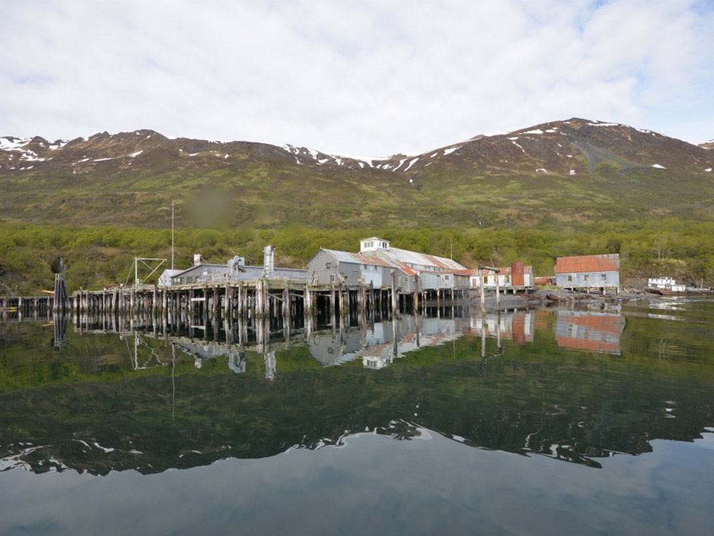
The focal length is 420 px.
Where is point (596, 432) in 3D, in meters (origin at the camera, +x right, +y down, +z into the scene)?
(4.75, 3.27, 8.11)

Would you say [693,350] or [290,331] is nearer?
[693,350]

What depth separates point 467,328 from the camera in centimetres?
2858

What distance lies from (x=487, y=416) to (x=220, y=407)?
6586 millimetres

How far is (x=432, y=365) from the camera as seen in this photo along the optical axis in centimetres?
1542

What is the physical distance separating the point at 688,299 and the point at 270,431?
213 feet

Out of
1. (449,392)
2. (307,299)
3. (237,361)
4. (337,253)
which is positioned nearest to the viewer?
(449,392)

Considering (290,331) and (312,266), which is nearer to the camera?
(290,331)

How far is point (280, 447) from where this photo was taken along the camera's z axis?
8.17 metres

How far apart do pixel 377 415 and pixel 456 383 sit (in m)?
3.56

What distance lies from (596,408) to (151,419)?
10314 millimetres

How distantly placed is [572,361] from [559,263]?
62.4 metres

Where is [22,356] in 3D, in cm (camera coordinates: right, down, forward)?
(-1552, 413, 2037)

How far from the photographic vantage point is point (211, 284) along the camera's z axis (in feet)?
126

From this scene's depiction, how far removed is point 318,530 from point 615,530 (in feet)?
12.1

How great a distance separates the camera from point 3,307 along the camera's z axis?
62811mm

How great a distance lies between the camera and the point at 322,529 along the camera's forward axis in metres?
5.39

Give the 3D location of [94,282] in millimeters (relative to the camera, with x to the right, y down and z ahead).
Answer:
(-44074, 2544, 73044)

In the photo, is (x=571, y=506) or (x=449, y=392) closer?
(x=571, y=506)

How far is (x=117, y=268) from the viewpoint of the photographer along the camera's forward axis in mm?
75812

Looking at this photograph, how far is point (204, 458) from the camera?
7.77 meters

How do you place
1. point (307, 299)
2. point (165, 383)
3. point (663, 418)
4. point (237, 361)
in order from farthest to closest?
point (307, 299) → point (237, 361) → point (165, 383) → point (663, 418)

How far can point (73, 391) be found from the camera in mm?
13010
